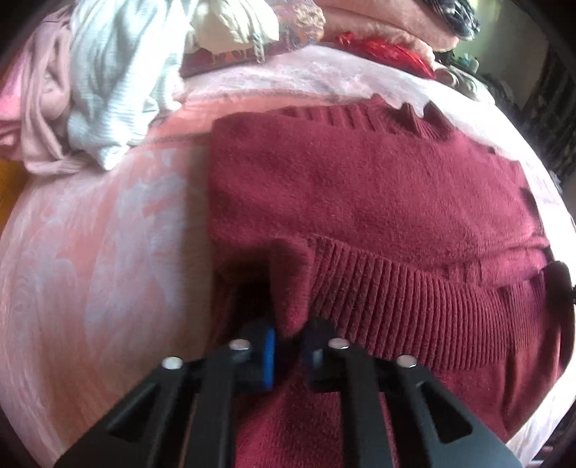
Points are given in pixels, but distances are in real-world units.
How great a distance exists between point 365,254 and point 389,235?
0.088ft

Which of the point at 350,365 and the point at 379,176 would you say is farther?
the point at 379,176

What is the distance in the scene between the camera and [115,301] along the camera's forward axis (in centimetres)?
13.6

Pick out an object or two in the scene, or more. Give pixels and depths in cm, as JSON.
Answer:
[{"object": "ribbed hem", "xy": [414, 299], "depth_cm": 11.8}, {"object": "pink patterned blanket", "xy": [100, 252], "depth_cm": 15.7}, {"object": "dark red knitted sweater", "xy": [378, 194], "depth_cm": 15.6}]

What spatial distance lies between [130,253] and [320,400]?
18.2 centimetres

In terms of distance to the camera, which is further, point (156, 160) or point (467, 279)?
point (156, 160)

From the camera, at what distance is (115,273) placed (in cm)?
14.7

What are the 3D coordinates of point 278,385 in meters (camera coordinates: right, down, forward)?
(-0.005, 0.072, 0.097)

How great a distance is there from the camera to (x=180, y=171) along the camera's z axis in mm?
196

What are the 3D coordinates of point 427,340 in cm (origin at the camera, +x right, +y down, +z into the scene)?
(8.6, 5.9, 10.6)

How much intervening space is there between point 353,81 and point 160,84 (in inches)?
12.44

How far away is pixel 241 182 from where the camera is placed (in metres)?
0.158

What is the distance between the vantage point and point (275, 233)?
13.8 cm

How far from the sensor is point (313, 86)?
0.276 meters

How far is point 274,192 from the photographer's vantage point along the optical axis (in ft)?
0.503

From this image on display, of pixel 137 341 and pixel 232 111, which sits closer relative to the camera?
pixel 137 341

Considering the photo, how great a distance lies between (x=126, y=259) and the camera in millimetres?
154

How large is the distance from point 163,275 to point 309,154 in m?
0.149
